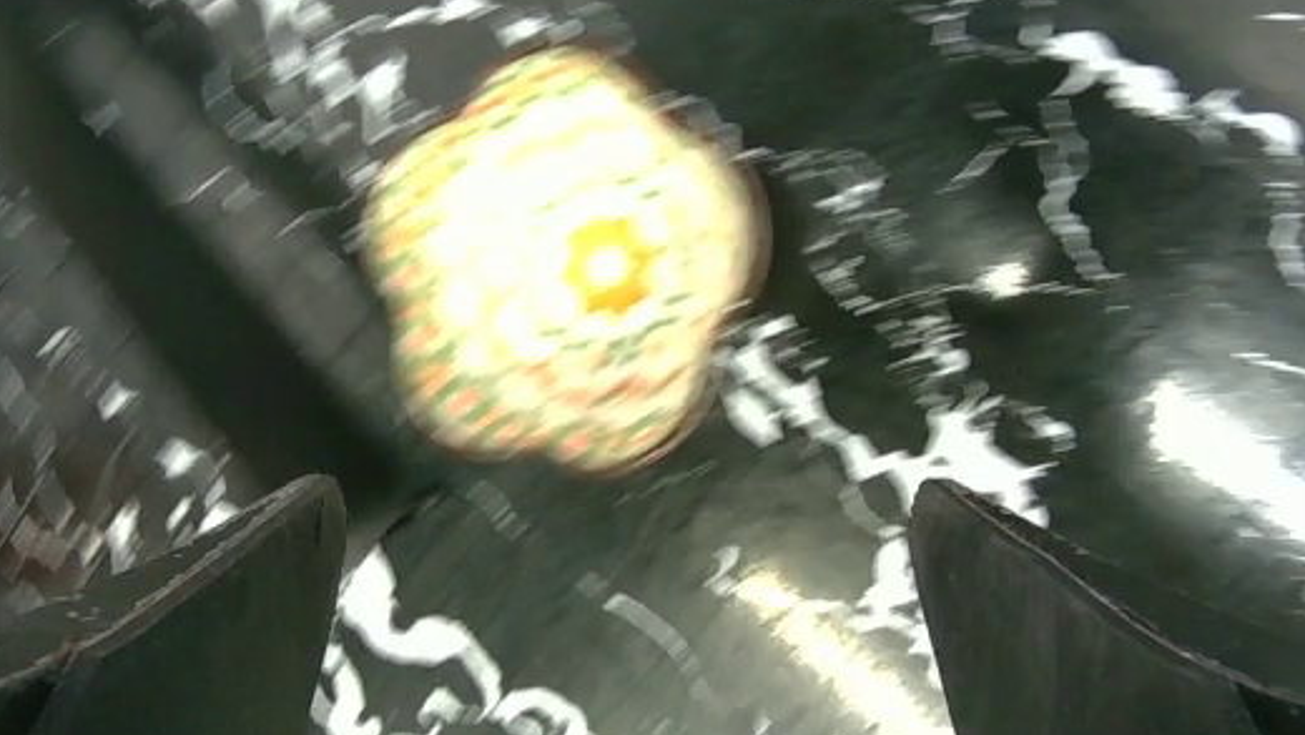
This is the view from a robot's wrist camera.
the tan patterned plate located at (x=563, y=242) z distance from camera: 0.26 m
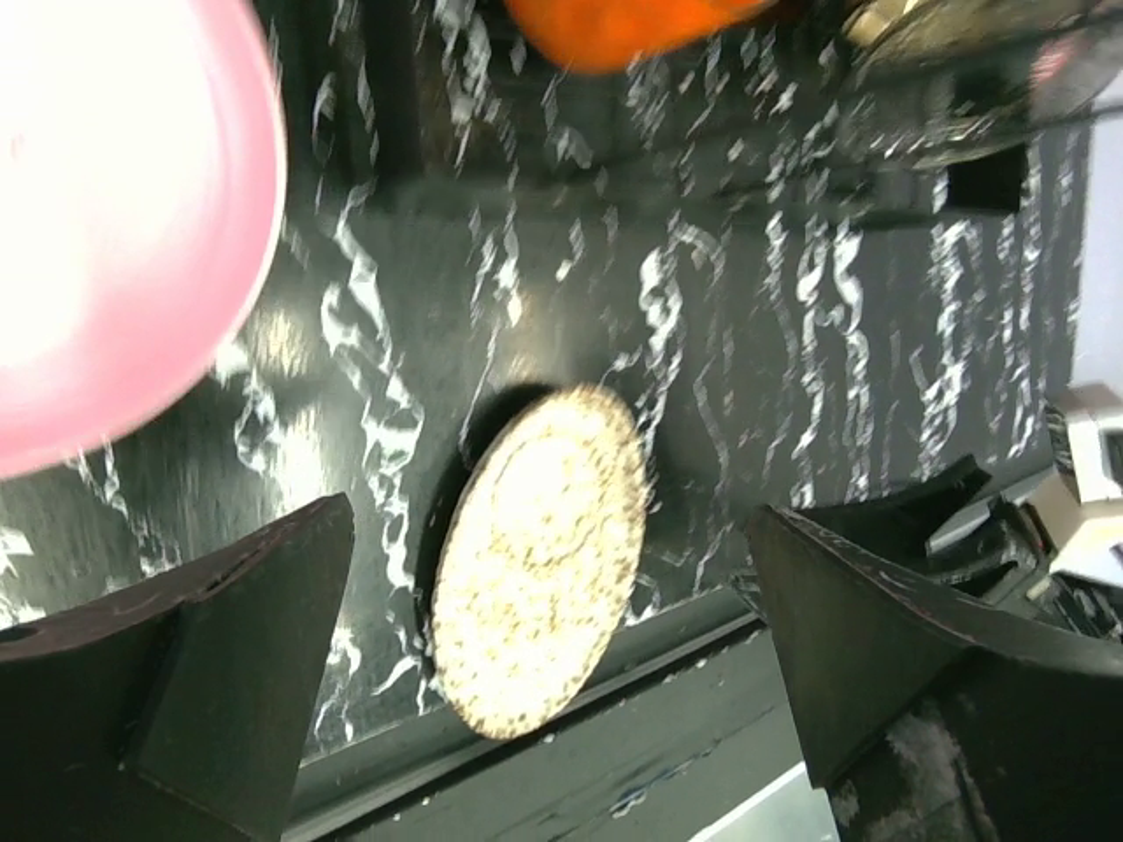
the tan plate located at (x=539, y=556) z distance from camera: 0.34 m
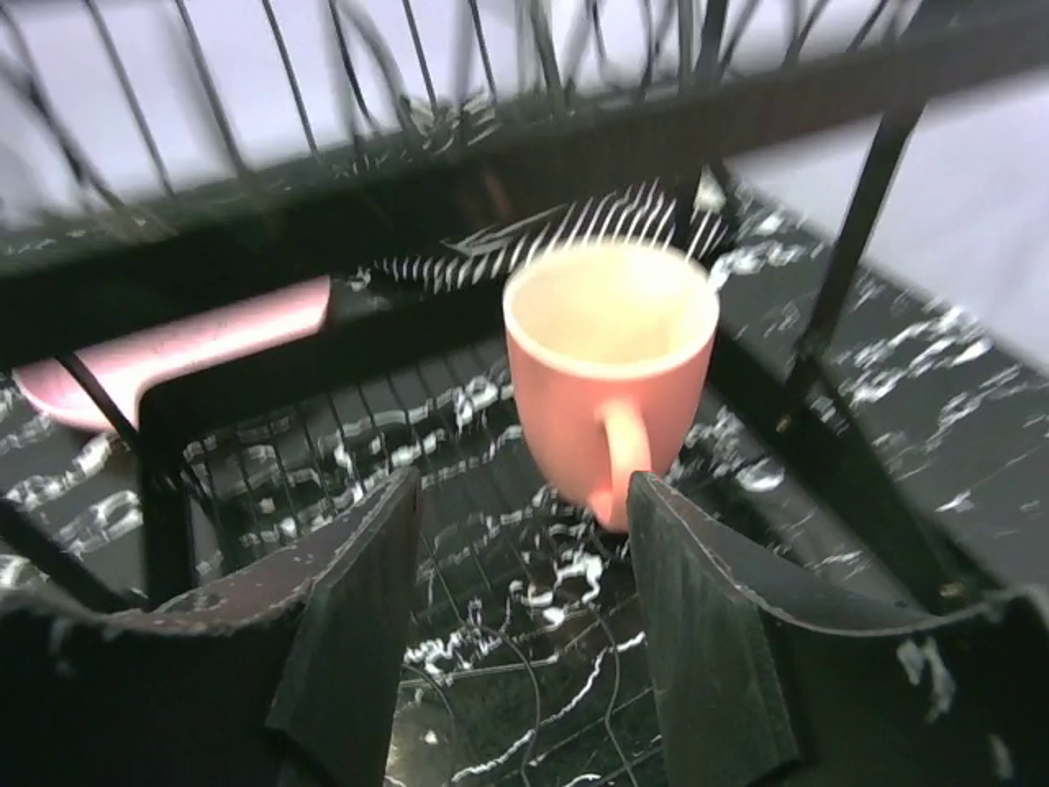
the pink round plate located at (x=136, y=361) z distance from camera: 0.42 m
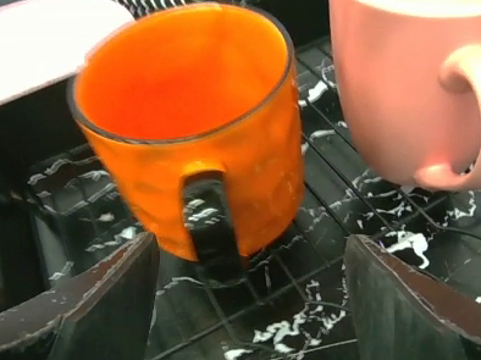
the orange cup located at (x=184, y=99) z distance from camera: 0.22 m
